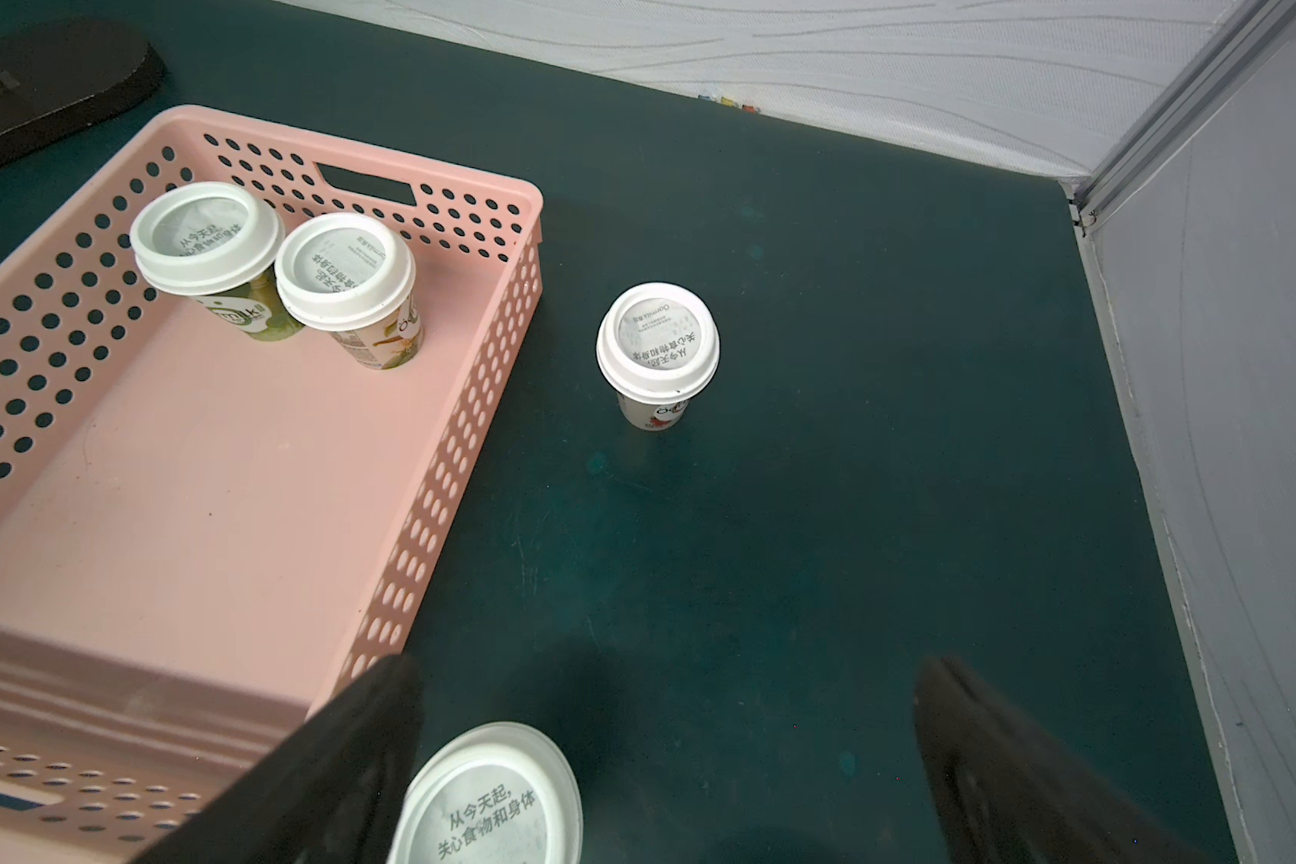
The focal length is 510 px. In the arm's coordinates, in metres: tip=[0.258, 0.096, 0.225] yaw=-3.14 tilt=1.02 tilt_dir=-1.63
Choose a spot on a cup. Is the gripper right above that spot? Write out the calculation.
Cup: at (491, 801)
Spot straight below the gripper: (617, 718)
Offset right in the image ≈ -0.051 m
Offset up in the image ≈ -0.028 m
Image right, in the arm's axes = (cos(yaw), sin(yaw)) = (cos(-3.14), sin(-3.14)) = (-1.000, -0.002)
Image up, in the arm's axes = (-sin(yaw), cos(yaw)) = (0.002, -1.000)
Move = offset right × image right + offset up × image up = -0.051 × (-1.000, -0.002) + (-0.028) × (0.002, -1.000) = (0.051, 0.028) m
New position = tip + move = (0.258, 0.096) + (0.051, 0.028) = (0.309, 0.124) m
Distance to move = √(0.051² + 0.028²) = 0.058 m
Lined up (within 0.02 m)? 0.058 ≥ 0.02, so no
